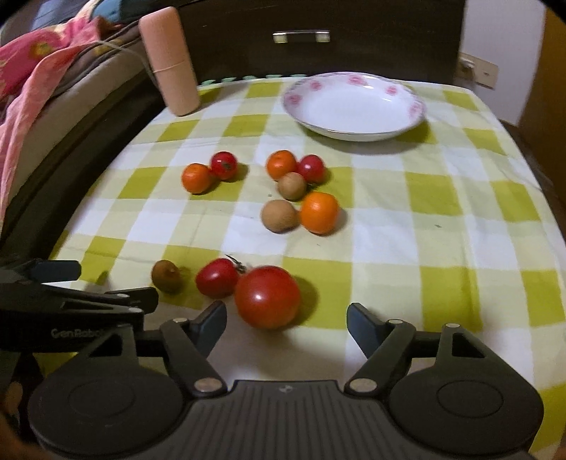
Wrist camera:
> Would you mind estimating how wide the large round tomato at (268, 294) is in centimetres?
4.1 centimeters
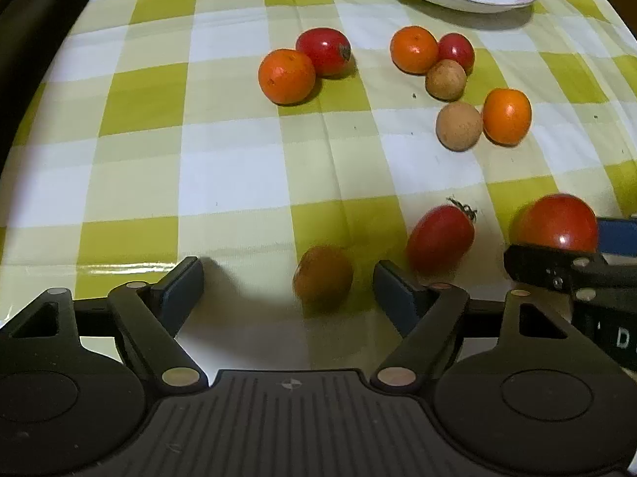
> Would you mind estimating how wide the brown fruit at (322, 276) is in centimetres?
2.4 centimeters
